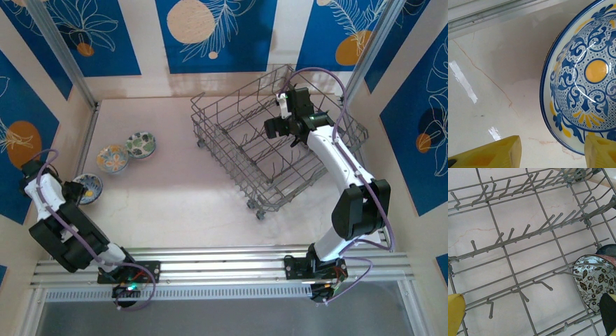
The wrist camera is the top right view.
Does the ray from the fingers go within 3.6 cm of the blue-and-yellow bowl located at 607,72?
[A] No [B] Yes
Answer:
A
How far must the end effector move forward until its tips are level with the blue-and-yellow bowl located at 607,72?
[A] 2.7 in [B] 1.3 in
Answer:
A
